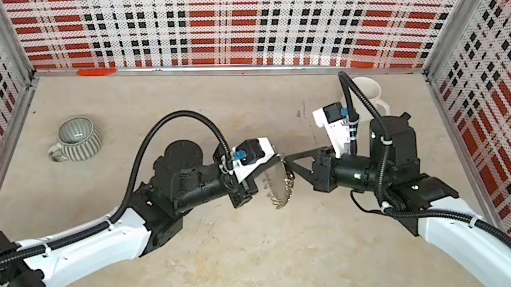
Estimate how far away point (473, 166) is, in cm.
108.8
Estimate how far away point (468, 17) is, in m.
1.090
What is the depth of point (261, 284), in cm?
85.5
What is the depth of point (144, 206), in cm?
64.4
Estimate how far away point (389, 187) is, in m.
0.649
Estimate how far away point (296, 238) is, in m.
0.919
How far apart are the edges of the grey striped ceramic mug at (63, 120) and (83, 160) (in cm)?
12.1
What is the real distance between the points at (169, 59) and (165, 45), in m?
0.047
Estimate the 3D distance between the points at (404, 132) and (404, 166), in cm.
5.4
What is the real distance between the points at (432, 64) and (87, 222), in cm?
108.7
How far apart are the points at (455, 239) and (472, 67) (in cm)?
71.9
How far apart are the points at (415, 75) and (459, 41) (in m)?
0.152
